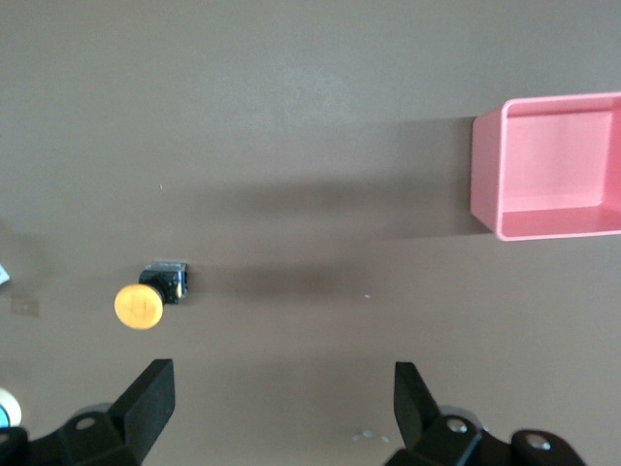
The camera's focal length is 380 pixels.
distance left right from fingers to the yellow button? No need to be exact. Best guess: 0.13 metres left.
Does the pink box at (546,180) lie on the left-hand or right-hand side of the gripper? Right, judging by the image.
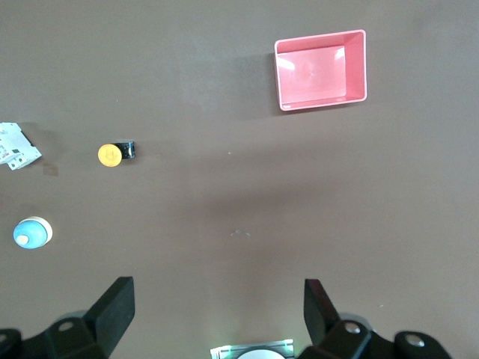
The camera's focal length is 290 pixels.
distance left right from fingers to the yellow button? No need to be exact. Best guess: 0.21 metres left.
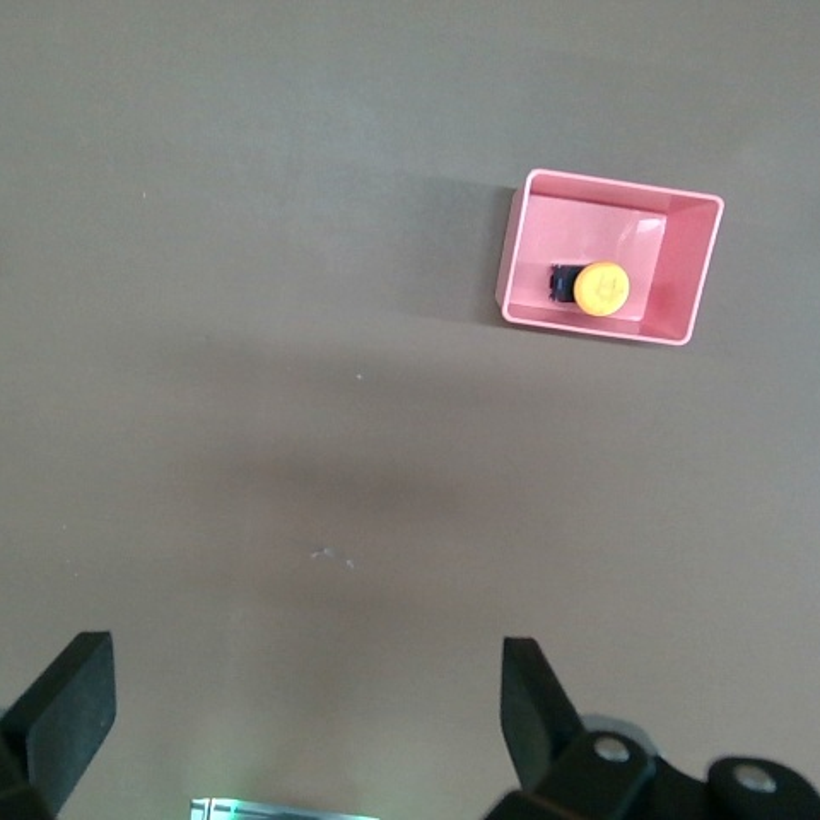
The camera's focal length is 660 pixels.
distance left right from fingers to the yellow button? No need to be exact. Best guess: 0.19 metres right.
